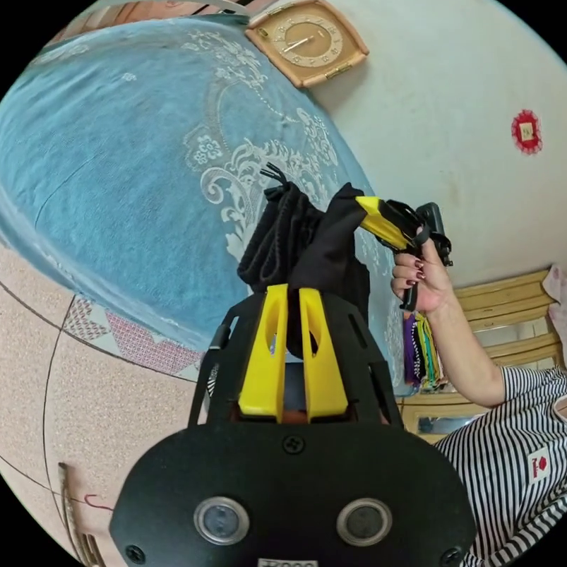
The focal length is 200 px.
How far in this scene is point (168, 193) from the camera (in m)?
0.196

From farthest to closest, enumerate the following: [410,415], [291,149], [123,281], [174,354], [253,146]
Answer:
[410,415], [174,354], [291,149], [253,146], [123,281]

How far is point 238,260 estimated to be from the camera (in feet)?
0.851

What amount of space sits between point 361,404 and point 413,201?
149.3cm

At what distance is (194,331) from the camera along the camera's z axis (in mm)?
239

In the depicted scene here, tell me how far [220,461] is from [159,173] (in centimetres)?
26.7

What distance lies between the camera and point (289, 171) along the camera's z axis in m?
0.417

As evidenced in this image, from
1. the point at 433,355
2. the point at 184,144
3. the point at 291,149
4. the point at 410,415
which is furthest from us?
the point at 410,415

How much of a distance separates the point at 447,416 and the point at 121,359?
2.582 m

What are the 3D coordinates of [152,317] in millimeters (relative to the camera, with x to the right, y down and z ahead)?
(-158, 38, 208)

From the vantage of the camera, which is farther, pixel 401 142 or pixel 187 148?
pixel 401 142

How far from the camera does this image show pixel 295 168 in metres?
0.446

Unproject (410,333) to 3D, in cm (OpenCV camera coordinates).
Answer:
(80.7, 31.1, 107.6)

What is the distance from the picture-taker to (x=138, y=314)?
0.197m

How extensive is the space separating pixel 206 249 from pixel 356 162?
1.073m

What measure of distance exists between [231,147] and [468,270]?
2297 mm

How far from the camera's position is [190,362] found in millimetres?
742

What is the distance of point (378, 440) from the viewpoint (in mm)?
42

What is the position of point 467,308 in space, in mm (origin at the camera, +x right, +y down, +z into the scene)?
(1939, 230, 1520)

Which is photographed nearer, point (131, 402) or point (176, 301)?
point (176, 301)

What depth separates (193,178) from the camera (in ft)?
0.739

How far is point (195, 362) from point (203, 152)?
777 millimetres

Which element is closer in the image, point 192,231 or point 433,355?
point 192,231
